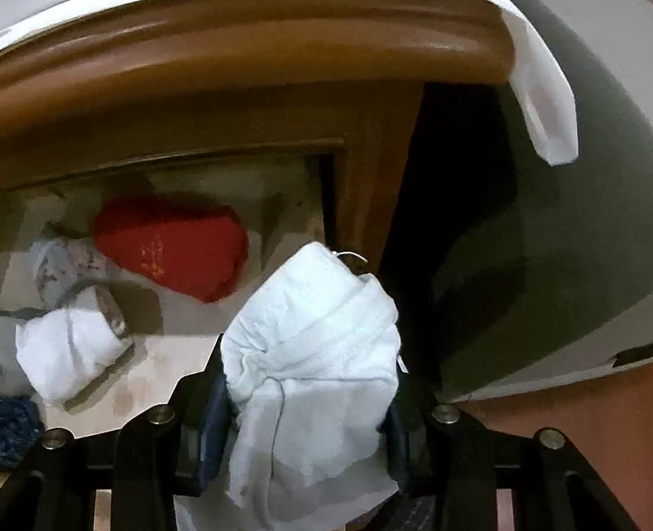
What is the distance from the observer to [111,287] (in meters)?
0.273

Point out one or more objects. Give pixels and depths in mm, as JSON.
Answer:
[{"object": "drawer", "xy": [5, 226], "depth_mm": 291}]

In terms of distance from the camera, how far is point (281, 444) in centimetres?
8.6

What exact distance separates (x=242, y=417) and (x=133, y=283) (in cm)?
23.0

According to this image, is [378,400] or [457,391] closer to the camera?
[378,400]

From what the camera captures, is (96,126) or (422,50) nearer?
(422,50)

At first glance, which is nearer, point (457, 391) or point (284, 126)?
point (284, 126)

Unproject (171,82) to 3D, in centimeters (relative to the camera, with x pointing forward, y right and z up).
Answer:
(8.4, -4.1, 4.9)

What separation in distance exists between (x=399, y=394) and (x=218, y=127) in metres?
0.121

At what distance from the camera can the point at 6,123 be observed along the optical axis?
0.080 meters

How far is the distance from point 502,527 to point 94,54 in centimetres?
68.4

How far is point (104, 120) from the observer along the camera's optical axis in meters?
0.125

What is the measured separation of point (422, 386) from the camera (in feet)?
0.315

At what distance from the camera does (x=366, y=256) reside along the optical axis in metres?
0.245

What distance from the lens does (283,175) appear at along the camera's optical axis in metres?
0.322

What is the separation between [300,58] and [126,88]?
49 mm

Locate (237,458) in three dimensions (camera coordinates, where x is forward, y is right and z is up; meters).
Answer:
(0.085, -0.022, -0.050)

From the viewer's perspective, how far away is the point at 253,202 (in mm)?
309
